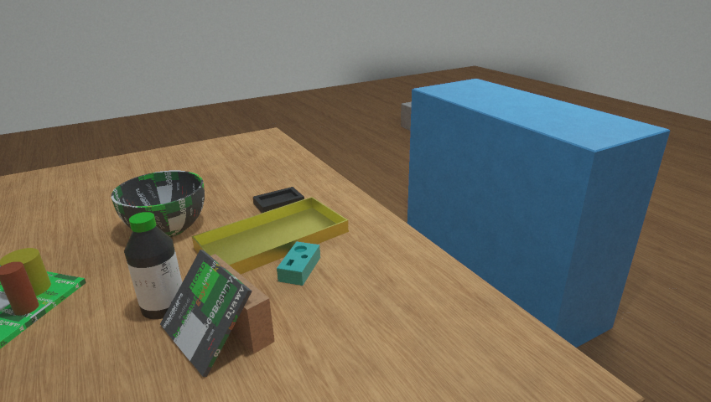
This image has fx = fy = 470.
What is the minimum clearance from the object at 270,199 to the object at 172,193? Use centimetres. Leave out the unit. 10
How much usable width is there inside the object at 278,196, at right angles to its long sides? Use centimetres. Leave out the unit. 4
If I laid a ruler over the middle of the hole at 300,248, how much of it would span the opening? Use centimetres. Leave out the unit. 2
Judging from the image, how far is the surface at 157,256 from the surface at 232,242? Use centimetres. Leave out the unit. 21
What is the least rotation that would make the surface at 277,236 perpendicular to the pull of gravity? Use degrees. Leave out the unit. 0
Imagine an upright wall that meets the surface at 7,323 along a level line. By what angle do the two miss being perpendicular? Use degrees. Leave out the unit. 0
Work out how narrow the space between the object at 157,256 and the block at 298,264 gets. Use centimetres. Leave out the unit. 13
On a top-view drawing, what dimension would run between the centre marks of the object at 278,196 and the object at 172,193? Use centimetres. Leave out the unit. 21
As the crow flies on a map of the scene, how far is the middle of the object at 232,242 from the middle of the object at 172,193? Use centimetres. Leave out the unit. 21
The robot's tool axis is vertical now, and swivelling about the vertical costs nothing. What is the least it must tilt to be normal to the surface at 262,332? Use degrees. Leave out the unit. 90
